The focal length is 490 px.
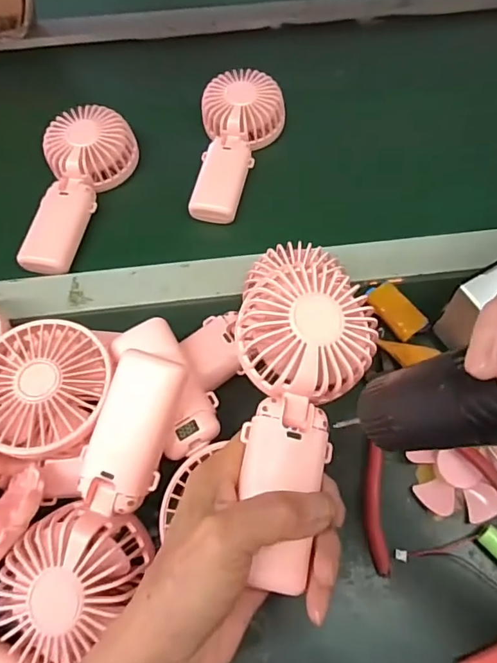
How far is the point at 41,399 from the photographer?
32.1 cm

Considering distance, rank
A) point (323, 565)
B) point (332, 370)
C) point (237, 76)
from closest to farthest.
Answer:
point (323, 565) → point (332, 370) → point (237, 76)

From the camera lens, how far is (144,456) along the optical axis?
12.32 inches

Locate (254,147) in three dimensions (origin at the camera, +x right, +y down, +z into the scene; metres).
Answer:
(0.006, -0.193, 0.489)

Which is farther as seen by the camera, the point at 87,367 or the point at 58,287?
the point at 58,287

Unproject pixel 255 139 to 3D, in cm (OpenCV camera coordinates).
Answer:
(0.7, -20.0, 48.5)

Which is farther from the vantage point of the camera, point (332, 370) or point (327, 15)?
point (327, 15)

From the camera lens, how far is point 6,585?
313mm

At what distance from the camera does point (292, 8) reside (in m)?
0.570

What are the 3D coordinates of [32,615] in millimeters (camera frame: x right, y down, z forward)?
(-121, 158, 300)

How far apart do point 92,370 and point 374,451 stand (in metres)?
0.208

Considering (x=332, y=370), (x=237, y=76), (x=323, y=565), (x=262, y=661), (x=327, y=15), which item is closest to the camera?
(x=323, y=565)

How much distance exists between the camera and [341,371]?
28.9 centimetres

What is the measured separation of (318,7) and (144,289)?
438 mm

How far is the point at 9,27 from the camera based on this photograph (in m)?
0.574

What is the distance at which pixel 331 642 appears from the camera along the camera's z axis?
0.342 meters

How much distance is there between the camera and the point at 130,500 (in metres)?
0.310

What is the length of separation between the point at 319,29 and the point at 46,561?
0.621 metres

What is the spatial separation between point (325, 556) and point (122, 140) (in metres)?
0.401

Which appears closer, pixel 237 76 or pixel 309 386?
pixel 309 386

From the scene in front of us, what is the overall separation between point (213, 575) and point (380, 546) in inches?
5.85

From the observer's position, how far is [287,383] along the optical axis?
290 millimetres

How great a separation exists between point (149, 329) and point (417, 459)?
21.6 cm
